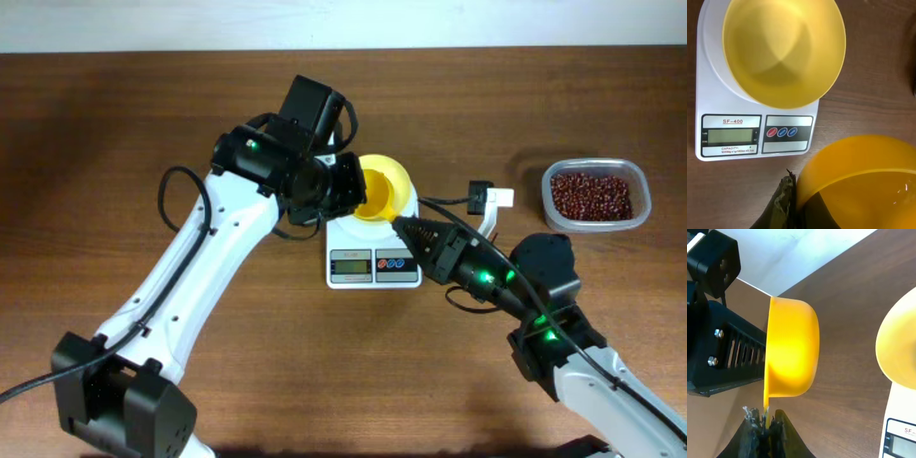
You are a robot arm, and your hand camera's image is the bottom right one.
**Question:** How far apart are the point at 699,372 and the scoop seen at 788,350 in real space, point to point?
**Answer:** approximately 6.4 centimetres

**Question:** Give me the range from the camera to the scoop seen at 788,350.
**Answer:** approximately 10.9 centimetres

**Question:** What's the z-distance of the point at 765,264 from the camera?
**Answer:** approximately 77.9 centimetres

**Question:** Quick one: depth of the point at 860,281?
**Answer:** approximately 48.8 centimetres

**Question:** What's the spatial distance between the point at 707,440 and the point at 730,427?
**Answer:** approximately 12.9 centimetres

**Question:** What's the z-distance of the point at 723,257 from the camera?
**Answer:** approximately 16.3 centimetres

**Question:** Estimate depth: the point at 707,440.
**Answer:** approximately 78.9 centimetres

